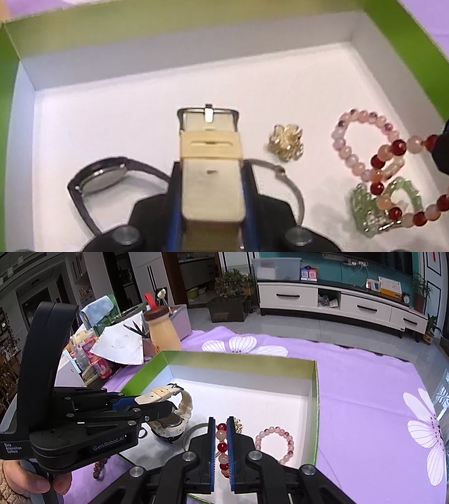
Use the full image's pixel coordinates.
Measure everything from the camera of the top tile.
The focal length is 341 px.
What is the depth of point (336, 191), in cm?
20.1
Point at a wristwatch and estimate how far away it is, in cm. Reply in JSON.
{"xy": [210, 171], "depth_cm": 10.8}
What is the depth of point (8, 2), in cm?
30.8
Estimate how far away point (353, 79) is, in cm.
26.1
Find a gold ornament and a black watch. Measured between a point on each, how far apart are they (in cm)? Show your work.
Gold ornament: pixel (286, 142), depth ≈ 20.8 cm
Black watch: pixel (105, 181), depth ≈ 18.8 cm
Offset across the image ≈ 11.1 cm
Depth offset = 20.8 - 18.8 = 2.0 cm
Straight-line distance = sqrt(offset across the image^2 + depth offset^2) = sqrt(11.1^2 + 2.0^2) = 11.3 cm
